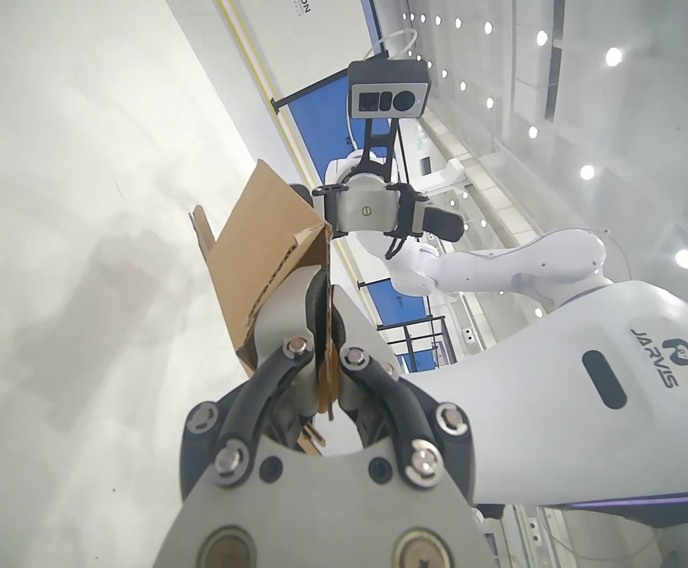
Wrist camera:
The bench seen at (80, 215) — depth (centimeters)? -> It's 20.7 cm away.
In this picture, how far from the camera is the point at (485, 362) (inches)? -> Around 16.0 in.
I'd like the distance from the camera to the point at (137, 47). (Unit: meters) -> 0.296 m, roughly.
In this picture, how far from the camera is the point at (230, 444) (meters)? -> The depth is 0.060 m.
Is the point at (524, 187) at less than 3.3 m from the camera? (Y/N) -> N
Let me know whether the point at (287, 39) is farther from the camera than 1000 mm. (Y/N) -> Y
